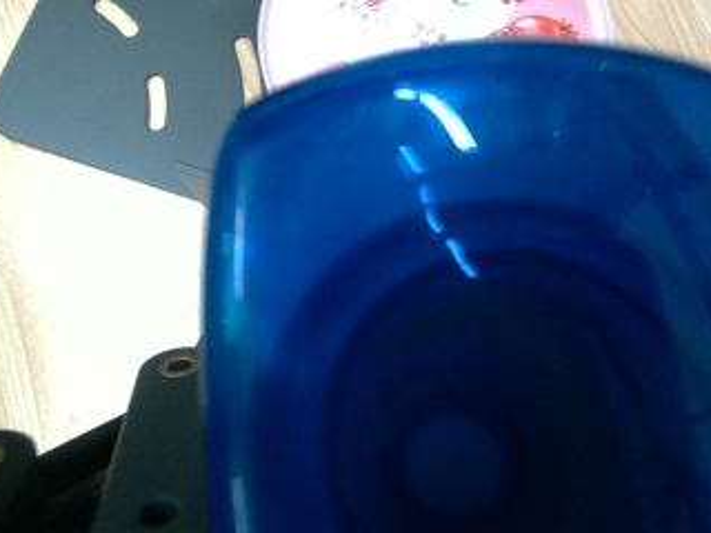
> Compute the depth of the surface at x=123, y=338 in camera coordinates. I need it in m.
0.182m
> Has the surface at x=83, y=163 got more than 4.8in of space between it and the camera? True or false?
true
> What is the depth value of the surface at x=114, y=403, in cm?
17.8cm
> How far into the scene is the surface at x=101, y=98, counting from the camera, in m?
0.196m
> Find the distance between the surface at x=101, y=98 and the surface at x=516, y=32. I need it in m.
0.163m
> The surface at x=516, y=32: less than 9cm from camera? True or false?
false
